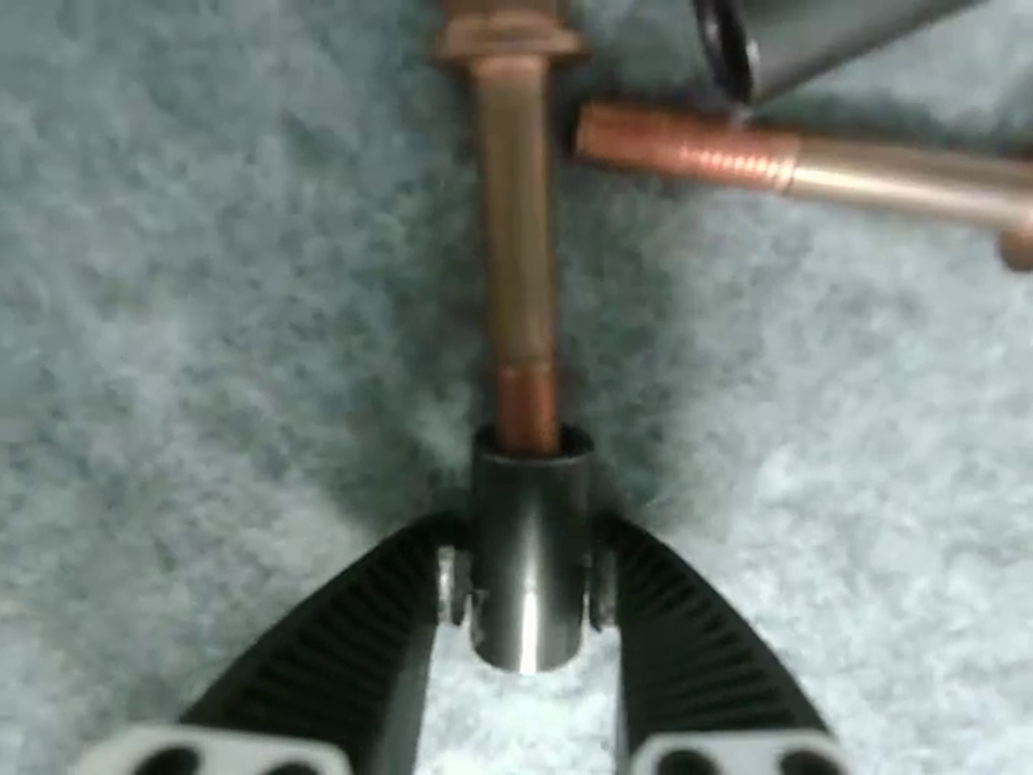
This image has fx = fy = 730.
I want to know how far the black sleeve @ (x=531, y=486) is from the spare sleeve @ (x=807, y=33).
about 7 centimetres
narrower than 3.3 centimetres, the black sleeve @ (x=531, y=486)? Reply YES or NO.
YES
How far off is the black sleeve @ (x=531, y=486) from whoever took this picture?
about 10 centimetres
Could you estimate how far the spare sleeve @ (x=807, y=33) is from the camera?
about 9 centimetres
